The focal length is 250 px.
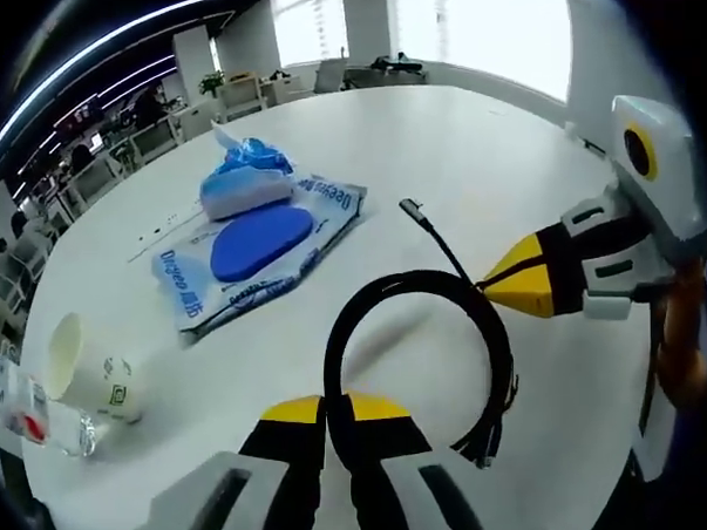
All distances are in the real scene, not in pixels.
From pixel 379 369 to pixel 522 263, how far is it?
4.66 inches

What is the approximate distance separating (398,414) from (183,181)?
0.533 m

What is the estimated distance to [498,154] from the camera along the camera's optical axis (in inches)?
16.21

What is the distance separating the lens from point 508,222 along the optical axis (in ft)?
0.846

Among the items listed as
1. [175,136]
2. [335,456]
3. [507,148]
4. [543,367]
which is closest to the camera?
[335,456]

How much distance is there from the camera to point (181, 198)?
34.3 cm

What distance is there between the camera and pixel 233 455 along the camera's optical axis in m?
0.050

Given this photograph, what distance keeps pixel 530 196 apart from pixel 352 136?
0.347 m

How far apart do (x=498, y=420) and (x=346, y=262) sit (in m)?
0.177

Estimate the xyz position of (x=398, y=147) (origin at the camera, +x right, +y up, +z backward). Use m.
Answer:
(0.082, 0.212, -0.406)

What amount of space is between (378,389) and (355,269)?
0.345ft

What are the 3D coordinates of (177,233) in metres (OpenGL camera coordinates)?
(-0.238, 0.046, -0.274)

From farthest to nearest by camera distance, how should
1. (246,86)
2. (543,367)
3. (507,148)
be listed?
(246,86) > (507,148) > (543,367)

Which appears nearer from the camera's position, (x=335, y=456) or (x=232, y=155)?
(x=335, y=456)

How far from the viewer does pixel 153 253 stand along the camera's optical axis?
252mm

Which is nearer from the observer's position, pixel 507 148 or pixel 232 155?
pixel 232 155

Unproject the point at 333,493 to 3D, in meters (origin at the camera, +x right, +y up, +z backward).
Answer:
(-0.010, -0.133, -0.099)

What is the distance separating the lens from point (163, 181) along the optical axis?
1.404 ft

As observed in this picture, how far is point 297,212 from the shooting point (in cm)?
25.8

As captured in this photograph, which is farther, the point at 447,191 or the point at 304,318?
the point at 447,191

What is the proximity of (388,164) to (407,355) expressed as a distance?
0.947 ft

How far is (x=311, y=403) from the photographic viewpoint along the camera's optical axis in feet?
0.296

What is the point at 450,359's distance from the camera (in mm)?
156
